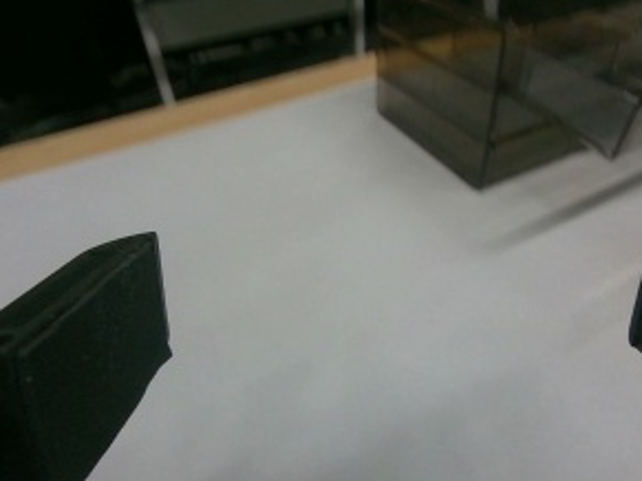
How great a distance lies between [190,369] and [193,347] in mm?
13

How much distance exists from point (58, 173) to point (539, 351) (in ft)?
1.155

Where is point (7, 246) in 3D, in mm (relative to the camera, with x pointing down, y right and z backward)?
(3, -195, -312)

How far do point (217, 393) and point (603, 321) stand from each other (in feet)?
0.625

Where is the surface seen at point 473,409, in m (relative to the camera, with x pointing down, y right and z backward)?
(0.073, 0.066, -0.203)

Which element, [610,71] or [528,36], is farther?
[610,71]

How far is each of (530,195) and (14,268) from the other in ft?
1.061

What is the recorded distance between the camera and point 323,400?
213 millimetres

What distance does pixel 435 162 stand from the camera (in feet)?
1.129

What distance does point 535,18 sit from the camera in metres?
0.254

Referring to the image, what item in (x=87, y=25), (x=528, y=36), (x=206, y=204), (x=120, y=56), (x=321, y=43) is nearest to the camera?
(x=528, y=36)

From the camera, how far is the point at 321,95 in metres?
0.434

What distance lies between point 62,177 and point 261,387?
24.8 centimetres

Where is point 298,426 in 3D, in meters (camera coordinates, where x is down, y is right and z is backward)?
(0.079, -0.009, -0.205)

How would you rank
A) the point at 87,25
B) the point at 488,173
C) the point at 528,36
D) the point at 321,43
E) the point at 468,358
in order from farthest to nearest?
the point at 321,43, the point at 87,25, the point at 488,173, the point at 528,36, the point at 468,358

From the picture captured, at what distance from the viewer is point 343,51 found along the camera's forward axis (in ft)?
6.802

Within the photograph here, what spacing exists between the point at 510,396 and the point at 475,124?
166mm

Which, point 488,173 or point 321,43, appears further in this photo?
point 321,43

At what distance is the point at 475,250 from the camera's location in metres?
0.274

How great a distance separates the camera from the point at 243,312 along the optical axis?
0.254 m

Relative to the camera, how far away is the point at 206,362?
0.233m

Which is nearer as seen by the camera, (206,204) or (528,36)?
(528,36)

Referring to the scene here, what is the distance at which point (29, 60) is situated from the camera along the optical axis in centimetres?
166.9
